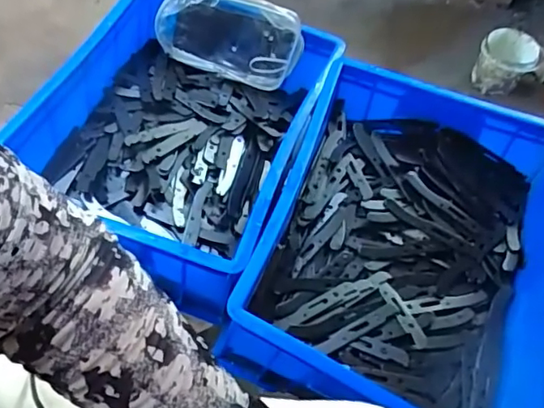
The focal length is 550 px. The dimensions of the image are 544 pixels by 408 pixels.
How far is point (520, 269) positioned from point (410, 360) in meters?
0.180

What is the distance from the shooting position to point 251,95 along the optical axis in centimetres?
76.7

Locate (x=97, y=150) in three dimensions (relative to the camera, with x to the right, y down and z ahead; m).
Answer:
(-0.220, -0.067, 0.670)

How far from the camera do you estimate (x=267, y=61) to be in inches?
29.54

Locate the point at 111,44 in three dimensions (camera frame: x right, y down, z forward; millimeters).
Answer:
(-217, -215, 714)

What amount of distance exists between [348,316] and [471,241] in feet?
0.601

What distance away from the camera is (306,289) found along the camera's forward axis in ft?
2.018

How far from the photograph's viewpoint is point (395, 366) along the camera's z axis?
587 millimetres

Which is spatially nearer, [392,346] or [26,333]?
[26,333]

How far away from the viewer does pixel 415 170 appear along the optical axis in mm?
708

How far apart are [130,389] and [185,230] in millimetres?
342

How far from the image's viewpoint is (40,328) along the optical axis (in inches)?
11.15

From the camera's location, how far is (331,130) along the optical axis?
28.81 inches

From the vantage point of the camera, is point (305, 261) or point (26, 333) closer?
point (26, 333)

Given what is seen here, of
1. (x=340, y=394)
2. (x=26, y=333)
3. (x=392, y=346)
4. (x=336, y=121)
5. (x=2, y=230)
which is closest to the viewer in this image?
(x=2, y=230)

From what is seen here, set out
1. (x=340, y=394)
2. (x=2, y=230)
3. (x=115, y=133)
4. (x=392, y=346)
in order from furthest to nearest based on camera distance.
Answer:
(x=115, y=133) > (x=392, y=346) > (x=340, y=394) > (x=2, y=230)

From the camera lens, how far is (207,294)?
534 mm

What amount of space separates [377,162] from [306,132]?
117 mm

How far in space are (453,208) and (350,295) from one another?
0.587 ft

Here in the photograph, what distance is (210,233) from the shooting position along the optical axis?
632 mm

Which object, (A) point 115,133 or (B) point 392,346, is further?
(A) point 115,133

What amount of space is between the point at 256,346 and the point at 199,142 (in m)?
0.303

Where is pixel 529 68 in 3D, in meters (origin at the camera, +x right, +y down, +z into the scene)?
(0.796, -0.425, 1.769)
